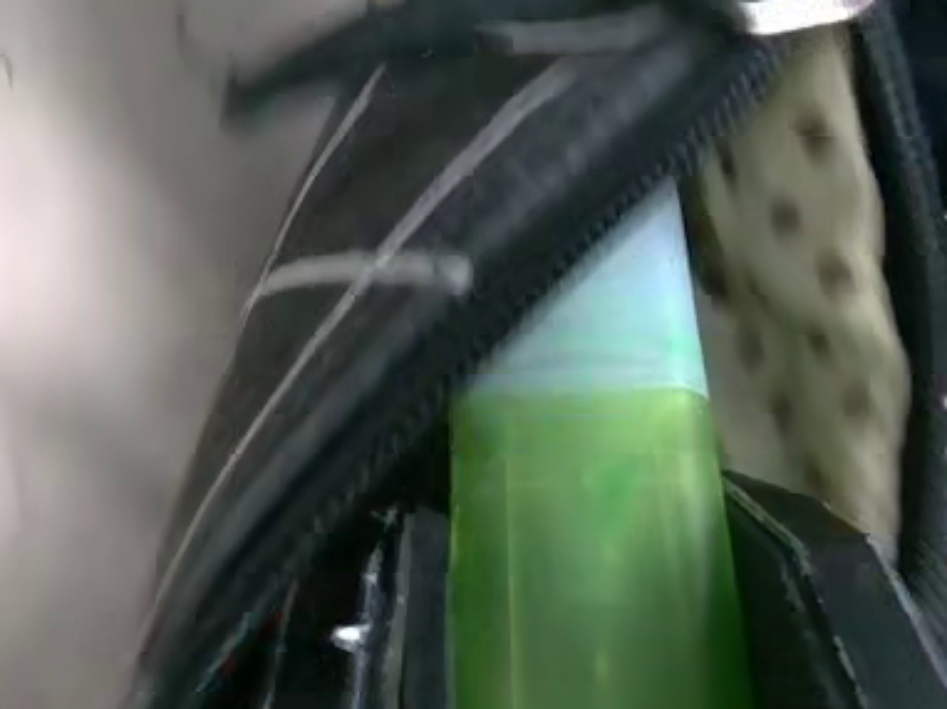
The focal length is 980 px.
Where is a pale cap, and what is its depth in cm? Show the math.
Location: (593, 561)
Opposite edges: (451, 513), (723, 488)
Apparent span = sqrt((723 - 451)^2 + (513 - 488)^2) = 273 px
Actual span: about 2.4 cm
Depth = focal length * actual span / apparent span = 980 * 2.4 / 273 = 8.6 cm
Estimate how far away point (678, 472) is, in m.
0.084
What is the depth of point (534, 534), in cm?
8.3
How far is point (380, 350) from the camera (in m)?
0.076
